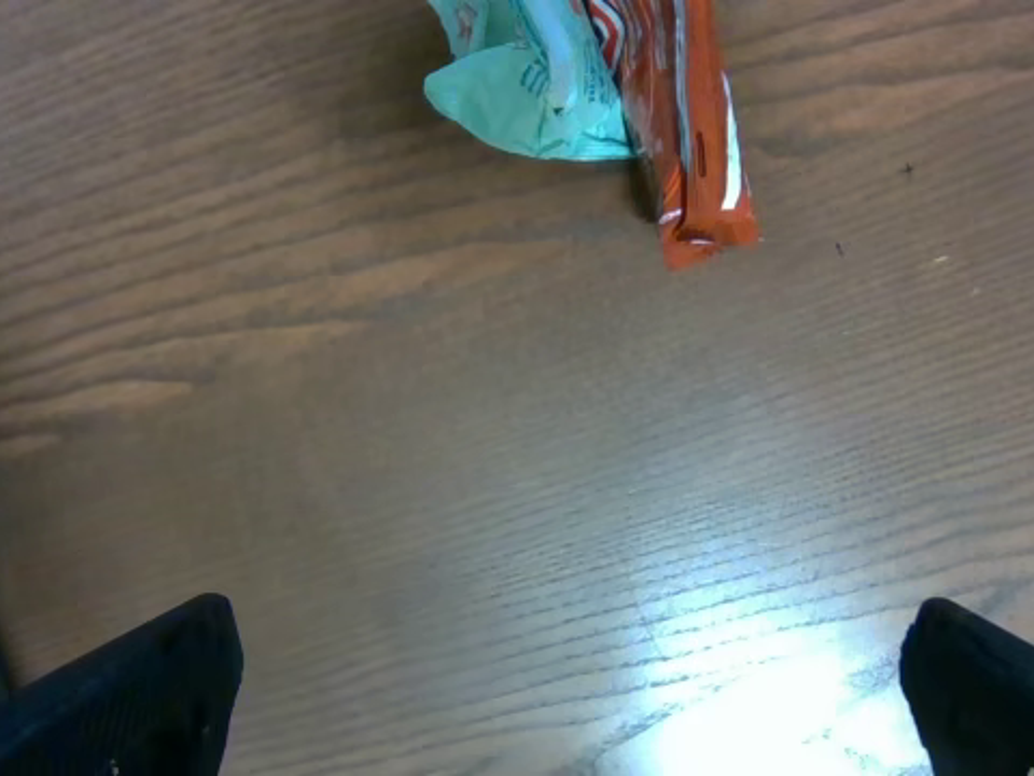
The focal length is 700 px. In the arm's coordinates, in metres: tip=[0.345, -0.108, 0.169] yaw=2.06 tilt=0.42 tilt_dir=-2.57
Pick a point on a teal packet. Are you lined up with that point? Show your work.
Teal packet: at (524, 89)
Going straight down, the gripper lands at: (577, 459)
Error right in the picture ≈ -0.017 m
Error up in the picture ≈ 0.125 m
Picture right, in the arm's axes = (cos(yaw), sin(yaw)) = (cos(2.06), sin(2.06)) = (-0.470, 0.883)
Picture up, in the arm's axes = (-sin(yaw), cos(yaw)) = (-0.883, -0.470)
Move = error right × picture right + error up × picture up = -0.017 × (-0.470, 0.883) + 0.125 × (-0.883, -0.470) = (-0.102, -0.074) m
Target = tip + move = (0.345, -0.108) + (-0.102, -0.074) = (0.243, -0.182) m
Length of the move = √((-0.102)² + (-0.074)²) = 0.126 m
Lined up (within 0.02 m)? 0.126 ≥ 0.02, so no
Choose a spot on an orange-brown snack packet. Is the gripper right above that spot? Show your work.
Orange-brown snack packet: at (658, 39)
Going straight down, the gripper lands at: (577, 459)
Error right in the picture ≈ 0.026 m
Error up in the picture ≈ 0.146 m
Picture right, in the arm's axes = (cos(yaw), sin(yaw)) = (cos(2.06), sin(2.06)) = (-0.470, 0.883)
Picture up, in the arm's axes = (-sin(yaw), cos(yaw)) = (-0.883, -0.470)
Move = error right × picture right + error up × picture up = 0.026 × (-0.470, 0.883) + 0.146 × (-0.883, -0.470) = (-0.141, -0.046) m
Target = tip + move = (0.345, -0.108) + (-0.141, -0.046) = (0.204, -0.154) m
Length of the move = √((-0.141)² + (-0.046)²) = 0.148 m
Lined up (within 0.02 m)? 0.148 ≥ 0.02, so no
